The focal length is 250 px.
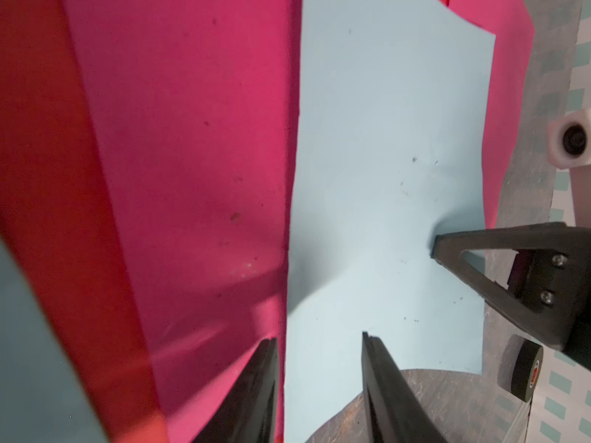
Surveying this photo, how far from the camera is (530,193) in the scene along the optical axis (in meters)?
0.277

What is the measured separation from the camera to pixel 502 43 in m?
0.168

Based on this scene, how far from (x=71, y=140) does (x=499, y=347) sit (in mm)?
433

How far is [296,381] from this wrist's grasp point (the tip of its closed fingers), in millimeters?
32

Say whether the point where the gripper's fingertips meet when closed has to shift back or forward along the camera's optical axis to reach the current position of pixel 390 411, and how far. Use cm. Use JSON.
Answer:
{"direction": "back", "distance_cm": 3.5}

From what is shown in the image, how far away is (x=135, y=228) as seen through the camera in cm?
7.4

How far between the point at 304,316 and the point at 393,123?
0.316 ft

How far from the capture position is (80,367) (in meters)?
0.074

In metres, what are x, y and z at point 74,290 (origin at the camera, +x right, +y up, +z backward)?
(-0.057, -0.017, -0.070)

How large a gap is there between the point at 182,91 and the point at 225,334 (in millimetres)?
77

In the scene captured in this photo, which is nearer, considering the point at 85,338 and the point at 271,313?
the point at 85,338

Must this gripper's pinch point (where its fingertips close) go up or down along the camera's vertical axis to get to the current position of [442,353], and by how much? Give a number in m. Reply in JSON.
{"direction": "down", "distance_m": 0.056}

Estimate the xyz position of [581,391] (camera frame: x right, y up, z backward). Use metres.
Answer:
(0.524, -0.292, -0.416)

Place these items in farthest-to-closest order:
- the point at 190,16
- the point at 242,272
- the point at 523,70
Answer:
1. the point at 523,70
2. the point at 242,272
3. the point at 190,16

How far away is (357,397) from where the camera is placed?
0.489 feet

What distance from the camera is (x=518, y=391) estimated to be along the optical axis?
36.8 centimetres

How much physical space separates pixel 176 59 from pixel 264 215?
5.1 cm

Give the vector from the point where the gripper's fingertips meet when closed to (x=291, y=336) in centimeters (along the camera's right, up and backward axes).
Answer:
(-1.0, 0.0, -1.6)

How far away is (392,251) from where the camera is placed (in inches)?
5.39

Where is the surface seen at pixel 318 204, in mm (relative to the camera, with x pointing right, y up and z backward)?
(10, 7, -105)

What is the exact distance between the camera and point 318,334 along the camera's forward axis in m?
0.120

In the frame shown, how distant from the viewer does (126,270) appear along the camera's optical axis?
7.5 centimetres

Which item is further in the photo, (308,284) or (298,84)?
(308,284)

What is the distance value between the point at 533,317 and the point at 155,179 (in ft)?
0.656

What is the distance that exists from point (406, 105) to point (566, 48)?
0.343 meters

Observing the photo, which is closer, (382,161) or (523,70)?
(382,161)

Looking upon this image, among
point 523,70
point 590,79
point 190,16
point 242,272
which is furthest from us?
point 590,79
